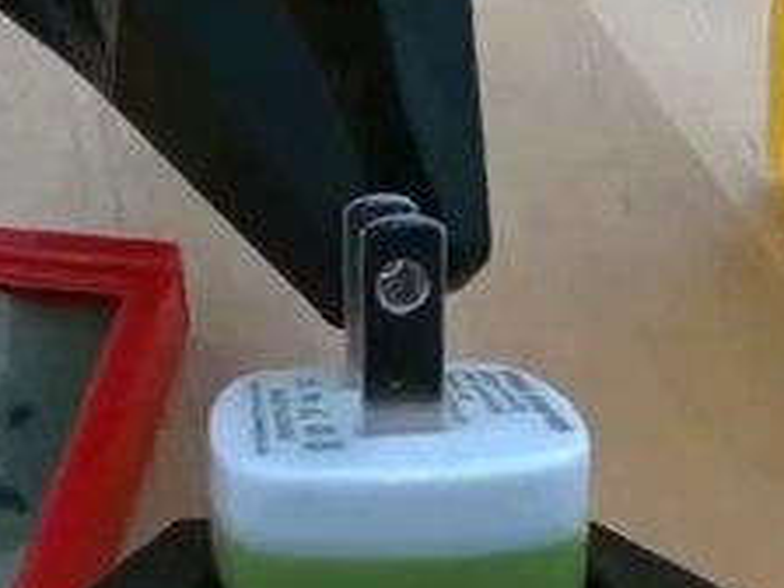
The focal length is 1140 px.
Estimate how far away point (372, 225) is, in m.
0.086
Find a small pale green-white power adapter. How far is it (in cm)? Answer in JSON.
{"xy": [400, 467], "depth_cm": 8.2}
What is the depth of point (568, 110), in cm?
19.4
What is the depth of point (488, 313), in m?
0.160
